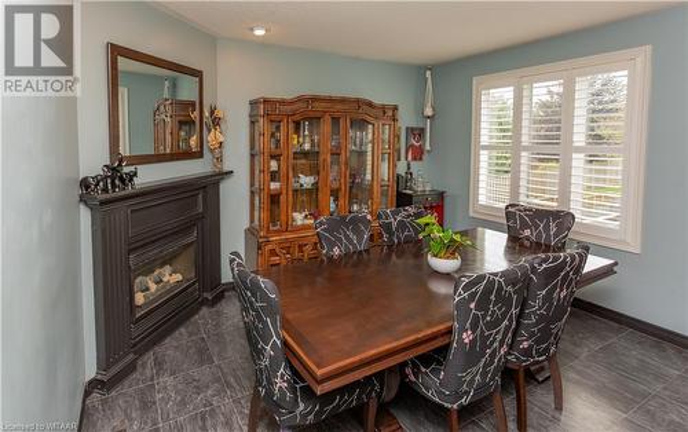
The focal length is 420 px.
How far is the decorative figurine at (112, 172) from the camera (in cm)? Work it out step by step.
Endpoints: (89, 194), (134, 167)
Real size ≈ 32.4 cm
Size in the image = √((134 - 89)² + (194 - 167)²) = 52 px
Distance = focal length · real size / size in the image = 420 · 32.4 / 52 = 261.7 cm
